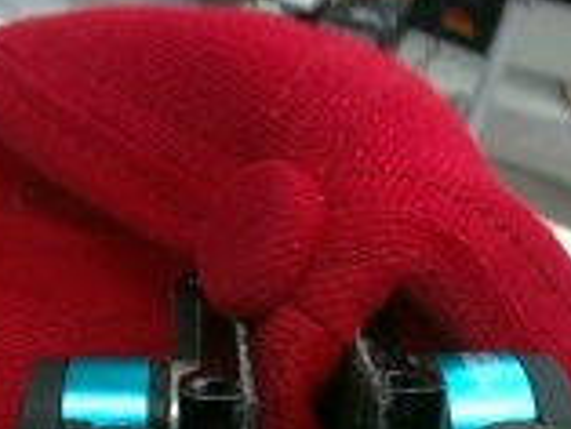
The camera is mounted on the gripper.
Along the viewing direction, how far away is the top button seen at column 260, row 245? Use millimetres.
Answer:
I'd estimate 89 mm.
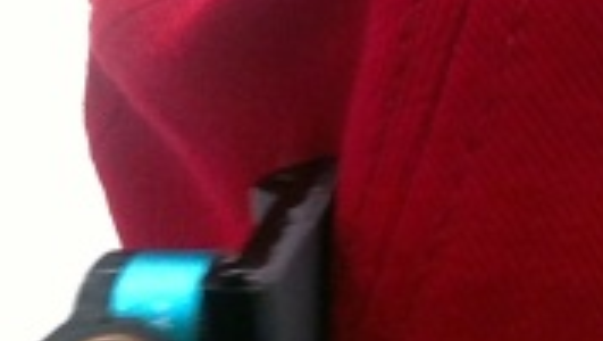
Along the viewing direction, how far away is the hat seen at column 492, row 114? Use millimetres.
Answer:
I'd estimate 89 mm.
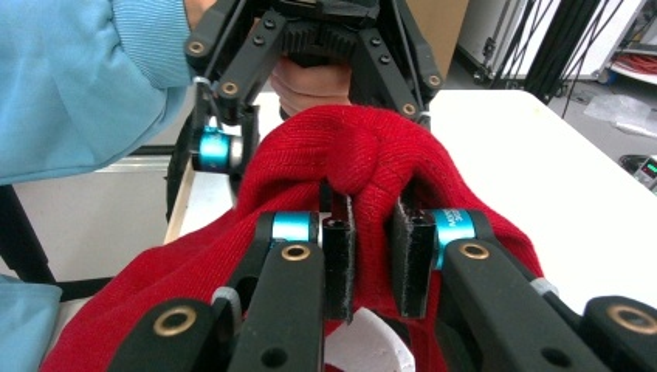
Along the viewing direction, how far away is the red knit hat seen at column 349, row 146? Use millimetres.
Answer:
I'd estimate 89 mm.
